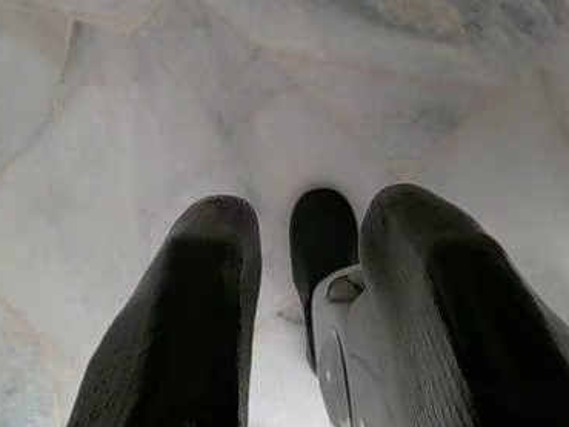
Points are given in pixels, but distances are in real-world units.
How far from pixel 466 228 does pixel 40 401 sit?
2.250ft

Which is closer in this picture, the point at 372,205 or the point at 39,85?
the point at 372,205

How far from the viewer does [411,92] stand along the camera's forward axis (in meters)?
0.65

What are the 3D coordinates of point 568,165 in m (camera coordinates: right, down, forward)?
(0.296, -0.052, 0.658)

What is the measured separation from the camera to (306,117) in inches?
25.74

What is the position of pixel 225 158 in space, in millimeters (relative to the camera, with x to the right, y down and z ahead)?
(-63, -59, 657)

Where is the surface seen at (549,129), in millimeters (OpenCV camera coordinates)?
(277, -88, 656)

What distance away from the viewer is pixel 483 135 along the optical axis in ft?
2.15

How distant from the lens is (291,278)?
2.172 feet

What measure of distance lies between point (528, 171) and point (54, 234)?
1.655 ft

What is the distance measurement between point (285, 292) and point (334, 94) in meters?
0.21

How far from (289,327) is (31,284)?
27.9cm

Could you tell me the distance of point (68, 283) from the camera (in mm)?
665

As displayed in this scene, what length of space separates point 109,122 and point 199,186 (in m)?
0.12

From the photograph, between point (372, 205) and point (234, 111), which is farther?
point (234, 111)

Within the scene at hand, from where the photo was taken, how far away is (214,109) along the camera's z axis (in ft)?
2.15

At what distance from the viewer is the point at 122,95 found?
2.151ft

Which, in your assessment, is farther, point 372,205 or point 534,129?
point 534,129

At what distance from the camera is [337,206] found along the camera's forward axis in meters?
0.65

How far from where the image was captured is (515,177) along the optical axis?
0.66 m

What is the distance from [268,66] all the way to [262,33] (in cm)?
3.7
